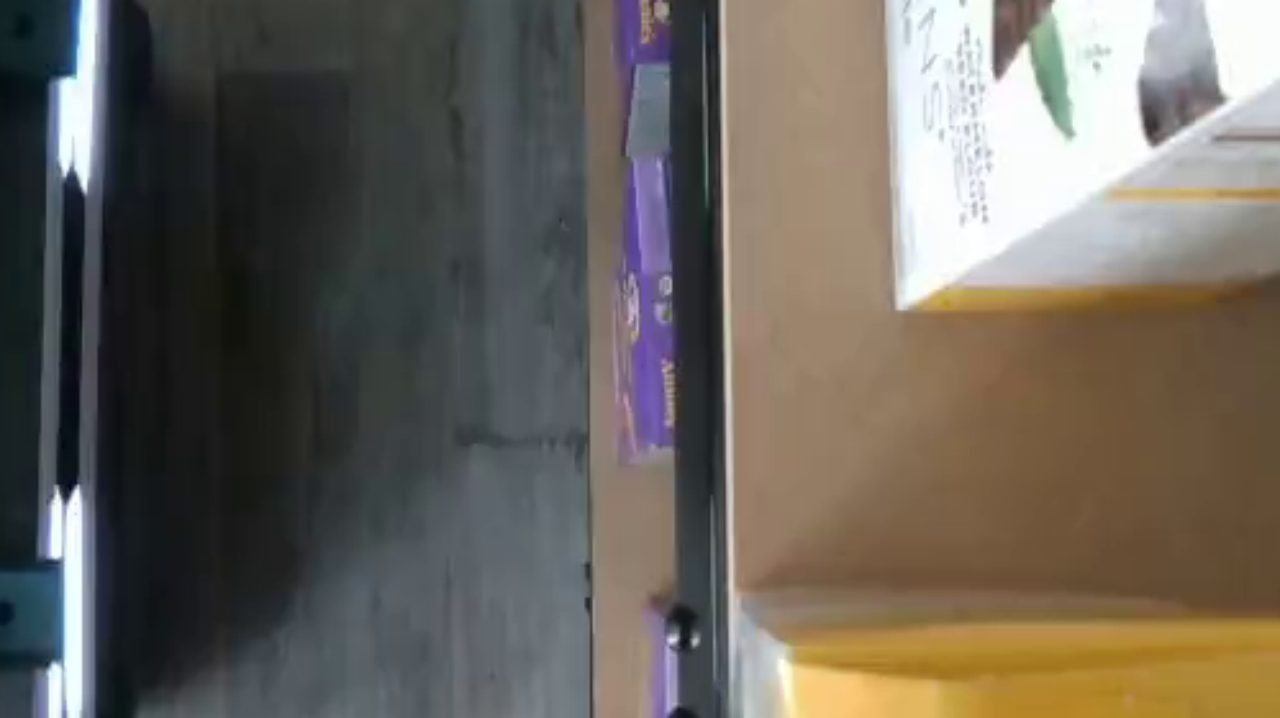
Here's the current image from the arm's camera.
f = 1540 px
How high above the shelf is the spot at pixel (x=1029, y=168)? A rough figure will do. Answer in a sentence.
It's 76 millimeters up.
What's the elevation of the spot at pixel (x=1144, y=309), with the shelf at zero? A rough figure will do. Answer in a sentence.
It's 0 millimeters up.
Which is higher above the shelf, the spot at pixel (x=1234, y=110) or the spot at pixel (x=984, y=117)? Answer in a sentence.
The spot at pixel (x=1234, y=110) is higher.
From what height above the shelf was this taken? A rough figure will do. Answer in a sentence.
It's 260 millimeters up.
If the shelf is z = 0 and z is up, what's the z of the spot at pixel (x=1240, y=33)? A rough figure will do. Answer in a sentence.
It's 133 millimeters up.
